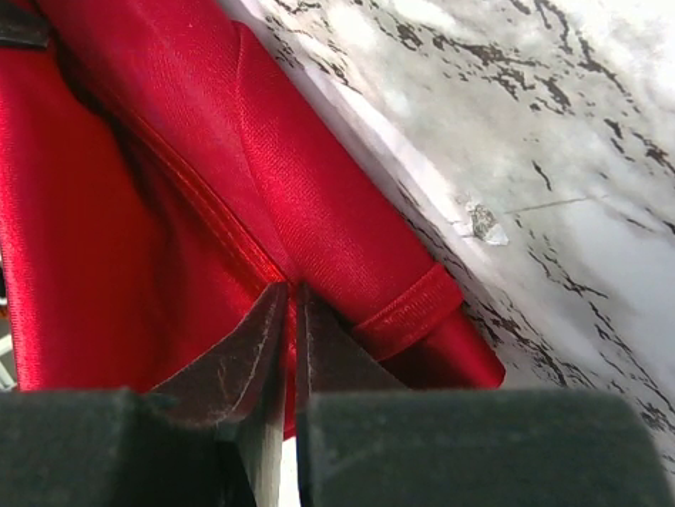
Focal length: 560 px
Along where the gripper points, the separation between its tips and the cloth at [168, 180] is 3.4 centimeters.
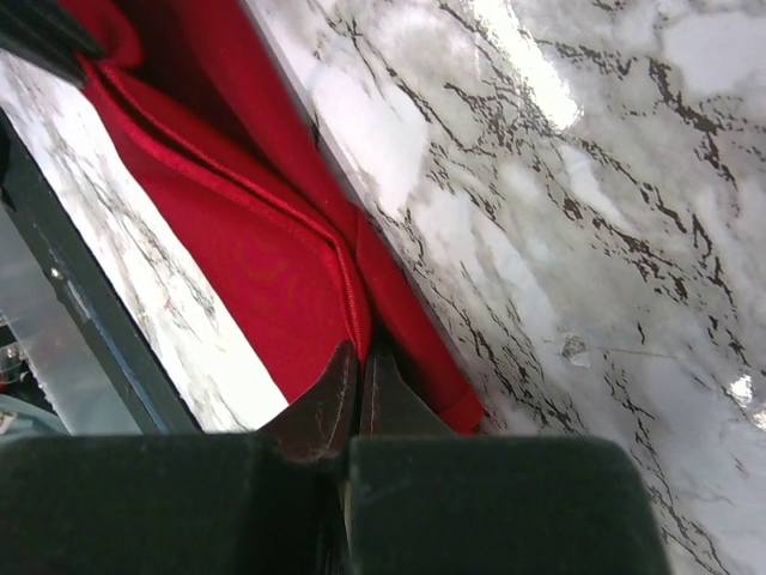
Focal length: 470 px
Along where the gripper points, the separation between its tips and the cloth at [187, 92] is 6.6 centimeters.
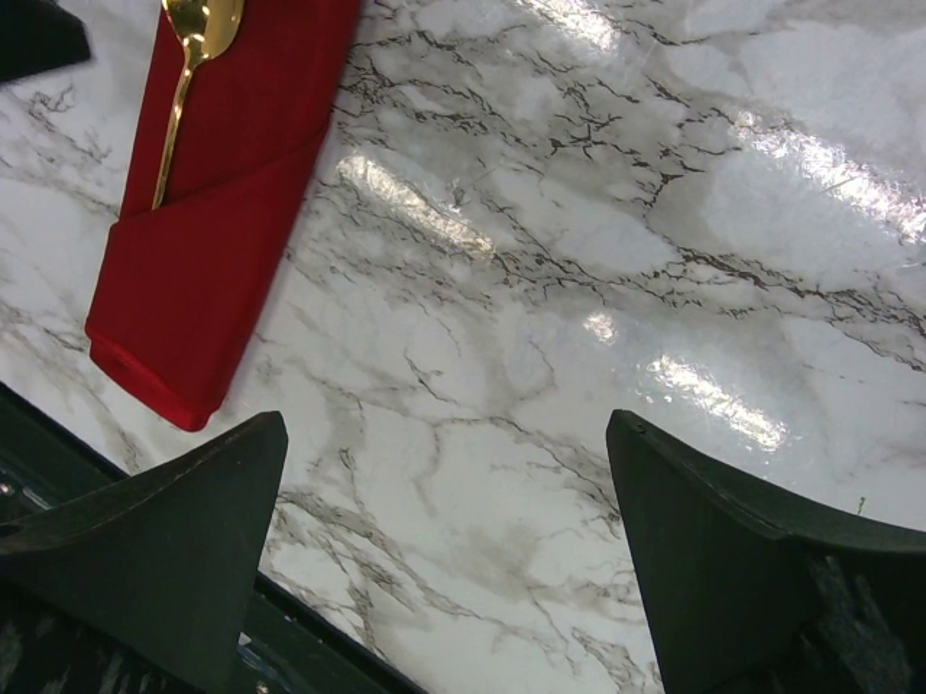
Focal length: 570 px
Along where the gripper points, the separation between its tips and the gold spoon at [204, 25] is 15.5 centimeters.
